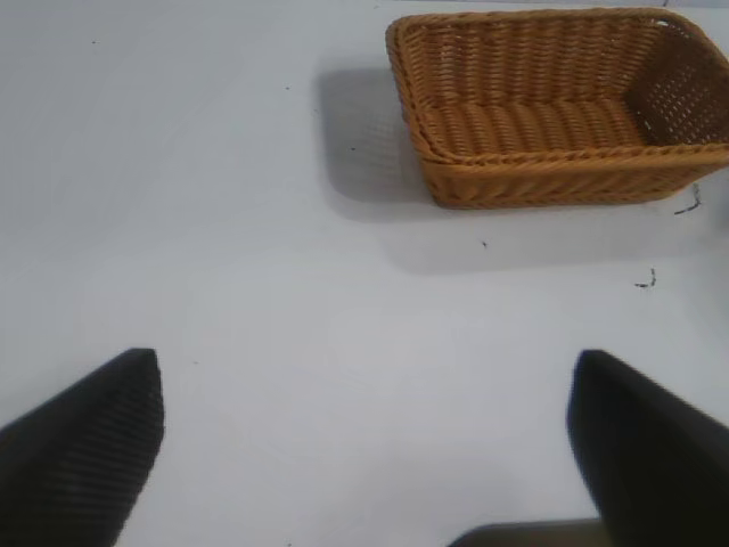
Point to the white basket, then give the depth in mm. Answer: not in the image
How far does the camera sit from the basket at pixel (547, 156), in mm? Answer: 366mm
